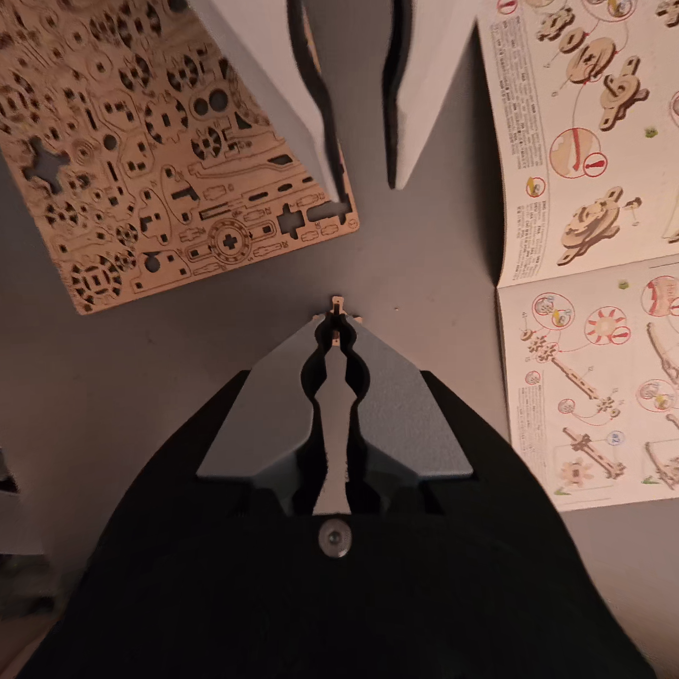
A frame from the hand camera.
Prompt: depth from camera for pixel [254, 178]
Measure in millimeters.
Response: 156 mm

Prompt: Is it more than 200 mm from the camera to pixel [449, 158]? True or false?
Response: false

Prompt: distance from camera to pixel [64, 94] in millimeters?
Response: 151 mm

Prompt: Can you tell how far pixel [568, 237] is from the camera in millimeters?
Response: 143 mm

